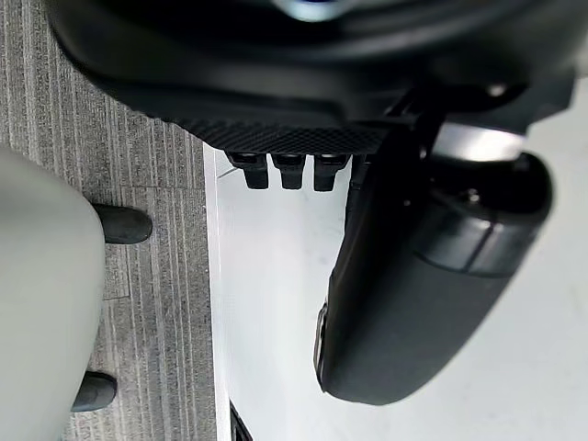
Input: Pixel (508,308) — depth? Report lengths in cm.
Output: It's roughly 11.2 centimeters from the lens.
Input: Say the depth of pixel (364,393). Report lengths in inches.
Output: Roughly 2.9 inches.
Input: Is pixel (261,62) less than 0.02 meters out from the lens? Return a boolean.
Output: False
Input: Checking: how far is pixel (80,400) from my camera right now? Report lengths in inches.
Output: It's about 18.4 inches away.
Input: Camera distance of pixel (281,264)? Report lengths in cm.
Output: Close to 29.4 centimeters.
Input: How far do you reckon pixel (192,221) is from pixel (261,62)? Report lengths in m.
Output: Somewhere around 0.588 meters.
